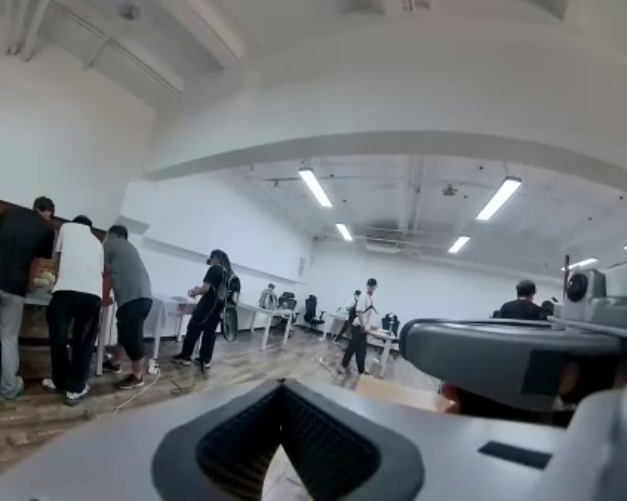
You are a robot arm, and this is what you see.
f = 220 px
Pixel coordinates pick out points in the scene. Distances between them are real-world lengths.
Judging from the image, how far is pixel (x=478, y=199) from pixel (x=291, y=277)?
4.56 m.
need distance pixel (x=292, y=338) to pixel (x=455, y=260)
4.62 m.
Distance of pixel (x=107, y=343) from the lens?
1.81 m.
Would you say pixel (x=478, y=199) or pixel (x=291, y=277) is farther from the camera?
Pixel (x=291, y=277).
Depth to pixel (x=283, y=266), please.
5.48 m.
